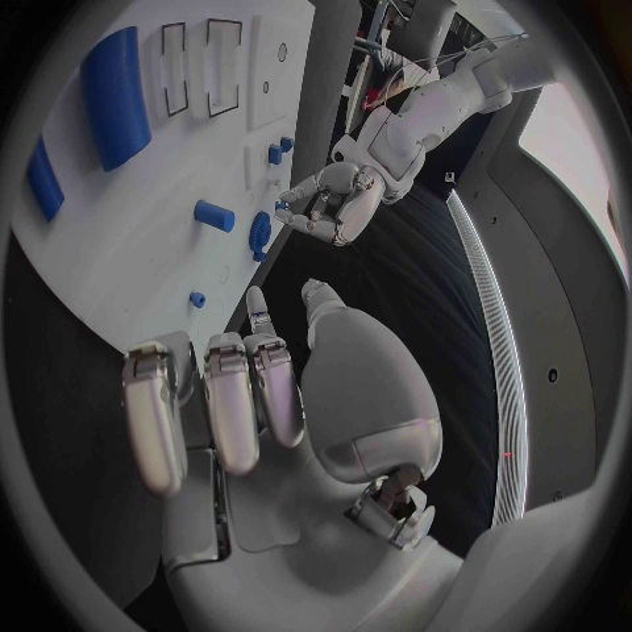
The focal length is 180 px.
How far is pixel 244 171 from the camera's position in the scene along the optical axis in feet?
0.621

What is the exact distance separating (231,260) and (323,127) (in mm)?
484

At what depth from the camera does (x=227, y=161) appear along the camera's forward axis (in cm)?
15.1

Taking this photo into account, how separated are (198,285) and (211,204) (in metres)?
0.076

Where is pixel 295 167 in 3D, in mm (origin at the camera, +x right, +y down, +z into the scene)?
(-38, -289, 377)

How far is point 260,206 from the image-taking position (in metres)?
0.270

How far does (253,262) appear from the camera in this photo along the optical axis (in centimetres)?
32.7

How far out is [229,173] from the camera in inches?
6.46

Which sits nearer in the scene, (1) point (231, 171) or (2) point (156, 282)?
(2) point (156, 282)

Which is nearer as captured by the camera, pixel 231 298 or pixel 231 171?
pixel 231 171

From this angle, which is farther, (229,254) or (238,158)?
(229,254)

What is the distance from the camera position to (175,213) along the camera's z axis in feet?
0.372

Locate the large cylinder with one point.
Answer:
[111, 94]

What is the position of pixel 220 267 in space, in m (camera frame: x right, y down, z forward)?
(-0.120, -0.050, 0.215)

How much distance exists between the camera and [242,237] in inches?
9.86

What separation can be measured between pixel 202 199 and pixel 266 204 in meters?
0.173

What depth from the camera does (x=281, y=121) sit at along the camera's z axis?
21.0 centimetres

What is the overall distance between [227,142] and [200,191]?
0.054 meters
